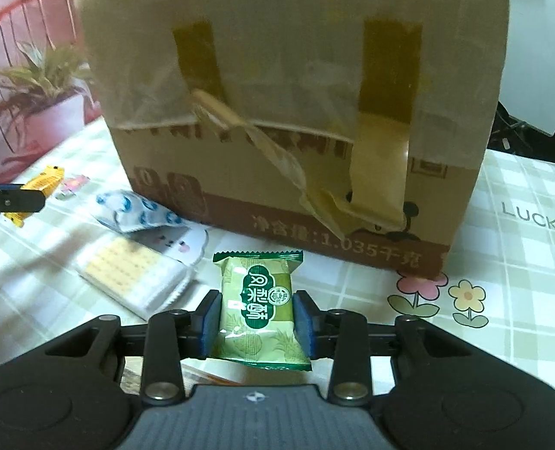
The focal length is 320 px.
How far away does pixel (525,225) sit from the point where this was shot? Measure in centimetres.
approximately 24.4 cm
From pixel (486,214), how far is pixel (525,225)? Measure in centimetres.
approximately 4.6 cm
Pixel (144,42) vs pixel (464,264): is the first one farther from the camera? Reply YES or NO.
NO
